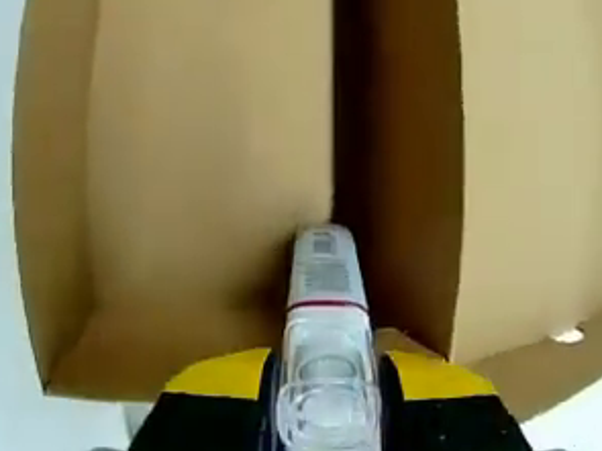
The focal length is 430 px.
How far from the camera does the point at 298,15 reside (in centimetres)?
20.9

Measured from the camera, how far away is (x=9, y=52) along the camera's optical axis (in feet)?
0.590

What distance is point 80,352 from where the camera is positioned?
158mm

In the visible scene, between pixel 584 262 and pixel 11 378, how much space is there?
0.317 metres

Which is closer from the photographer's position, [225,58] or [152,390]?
[152,390]

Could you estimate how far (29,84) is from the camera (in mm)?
114

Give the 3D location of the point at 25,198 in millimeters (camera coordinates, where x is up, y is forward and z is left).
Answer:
(5, 119, 89)

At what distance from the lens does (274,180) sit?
0.718 ft

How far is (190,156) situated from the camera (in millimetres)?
208

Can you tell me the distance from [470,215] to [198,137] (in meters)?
0.133

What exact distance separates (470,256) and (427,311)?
0.033 meters

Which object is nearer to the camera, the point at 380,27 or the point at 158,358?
the point at 158,358

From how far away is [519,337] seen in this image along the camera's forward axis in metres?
0.166

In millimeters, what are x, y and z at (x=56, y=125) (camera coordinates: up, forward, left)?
(36, 145, 96)

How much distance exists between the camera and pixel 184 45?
0.199 meters

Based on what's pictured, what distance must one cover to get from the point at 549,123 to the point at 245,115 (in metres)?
0.145

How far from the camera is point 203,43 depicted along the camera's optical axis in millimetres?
201

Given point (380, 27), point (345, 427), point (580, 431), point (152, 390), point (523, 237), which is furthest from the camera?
point (580, 431)

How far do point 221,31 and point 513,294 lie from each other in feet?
0.611

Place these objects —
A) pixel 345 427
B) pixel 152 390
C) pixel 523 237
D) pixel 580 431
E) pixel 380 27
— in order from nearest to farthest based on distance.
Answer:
pixel 345 427, pixel 152 390, pixel 523 237, pixel 380 27, pixel 580 431

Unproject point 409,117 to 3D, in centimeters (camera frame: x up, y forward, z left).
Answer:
(4.7, 18.0, -4.7)

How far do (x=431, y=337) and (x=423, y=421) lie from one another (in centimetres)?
9.6

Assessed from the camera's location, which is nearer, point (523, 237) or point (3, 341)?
point (523, 237)
